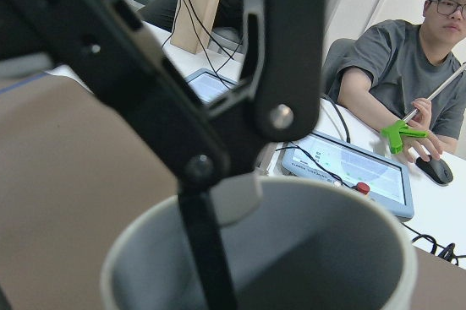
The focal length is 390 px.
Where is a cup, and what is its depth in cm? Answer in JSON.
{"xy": [323, 263], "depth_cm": 14.3}
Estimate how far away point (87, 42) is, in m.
0.08
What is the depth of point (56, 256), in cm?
41.9
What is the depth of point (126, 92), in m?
0.09
